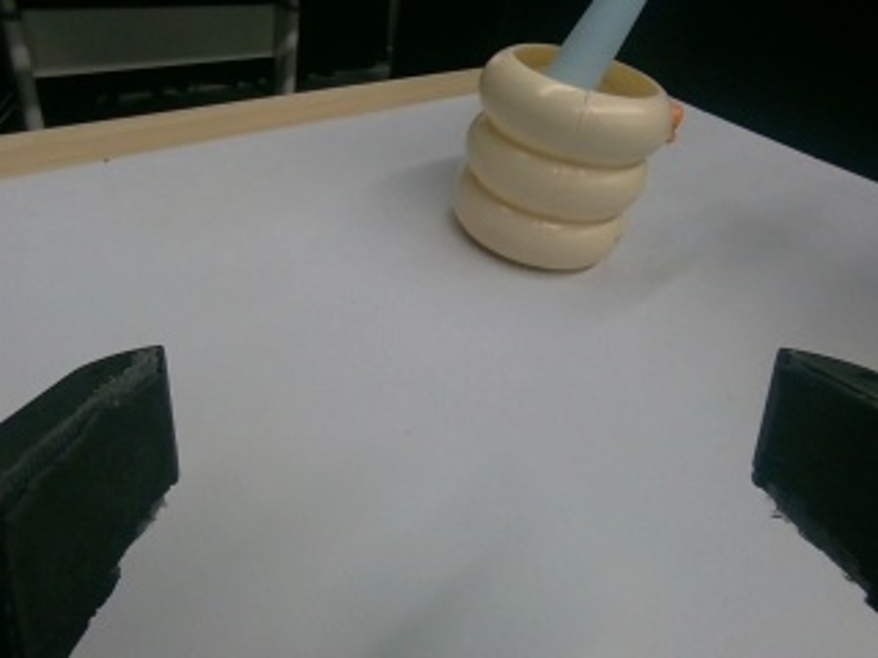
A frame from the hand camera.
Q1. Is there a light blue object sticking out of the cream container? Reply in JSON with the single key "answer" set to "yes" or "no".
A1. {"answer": "yes"}

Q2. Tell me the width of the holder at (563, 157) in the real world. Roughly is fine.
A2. 97 mm

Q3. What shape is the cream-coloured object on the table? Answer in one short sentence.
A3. It is shaped like a stack of three rounded rings with an open top.

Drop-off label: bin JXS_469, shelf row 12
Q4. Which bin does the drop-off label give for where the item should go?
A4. Bin JXS_469

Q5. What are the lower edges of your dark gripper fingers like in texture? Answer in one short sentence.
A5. They look rough and ragged, as if worn or torn.

